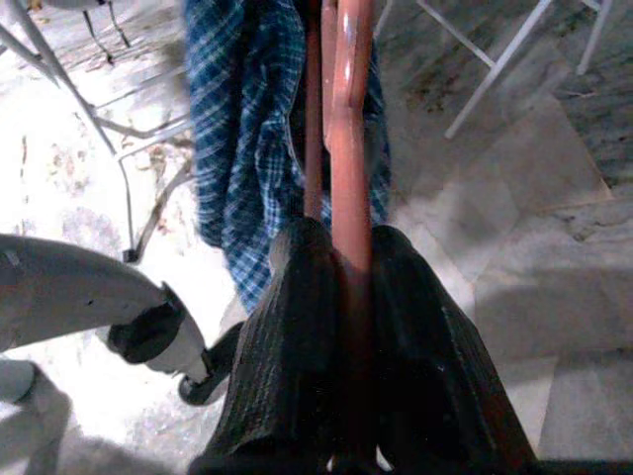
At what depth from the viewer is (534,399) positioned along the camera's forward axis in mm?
678

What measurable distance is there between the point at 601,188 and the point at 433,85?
0.453 meters

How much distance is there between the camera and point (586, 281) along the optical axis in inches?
29.93

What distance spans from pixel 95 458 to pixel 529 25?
1.162m

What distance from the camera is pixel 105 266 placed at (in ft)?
1.221

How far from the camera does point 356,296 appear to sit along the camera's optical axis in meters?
0.074

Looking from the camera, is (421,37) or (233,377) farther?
(421,37)

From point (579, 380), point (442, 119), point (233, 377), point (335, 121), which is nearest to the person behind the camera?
point (233, 377)

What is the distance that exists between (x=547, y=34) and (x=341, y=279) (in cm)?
127.5

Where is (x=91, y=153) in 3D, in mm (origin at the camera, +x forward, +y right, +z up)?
(1100, -624, 220)

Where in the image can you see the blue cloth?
[232,139]

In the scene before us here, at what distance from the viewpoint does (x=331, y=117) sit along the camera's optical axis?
100 mm

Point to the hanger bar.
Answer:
(348, 119)

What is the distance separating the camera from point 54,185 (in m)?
1.072

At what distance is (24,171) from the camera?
1.116 metres

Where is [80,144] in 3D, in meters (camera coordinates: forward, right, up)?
(1.125, -0.670, 0.250)

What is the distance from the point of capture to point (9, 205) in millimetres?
1067

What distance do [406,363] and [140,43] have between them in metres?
1.510

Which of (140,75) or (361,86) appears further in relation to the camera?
(140,75)
